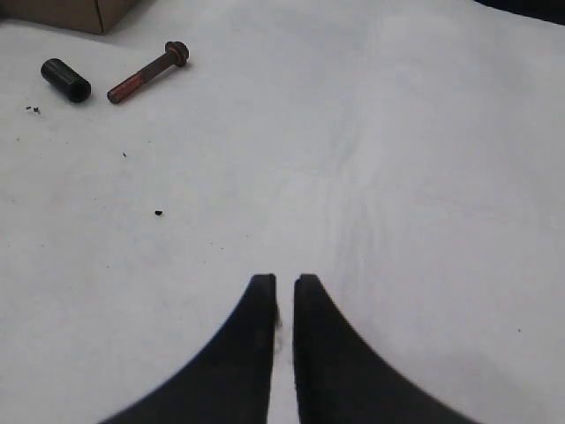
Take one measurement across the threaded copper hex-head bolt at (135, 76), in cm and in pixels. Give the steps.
Physical size ≈ 7.0 cm
Endpoints: (108, 92), (187, 48)
Apparent size = √((187 − 108)² + (92 − 48)²) = 90 px
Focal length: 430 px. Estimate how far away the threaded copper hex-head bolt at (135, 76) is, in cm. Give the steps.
Depth = focal length × physical size / apparent size = 430 × 7.0 / 90 = 33.4 cm
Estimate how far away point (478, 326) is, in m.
0.23
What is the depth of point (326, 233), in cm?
26.1
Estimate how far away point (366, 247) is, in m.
0.26
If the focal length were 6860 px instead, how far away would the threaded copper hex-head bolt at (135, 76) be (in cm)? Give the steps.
Depth = focal length × physical size / apparent size = 6860 × 7.0 / 90 = 533.6 cm
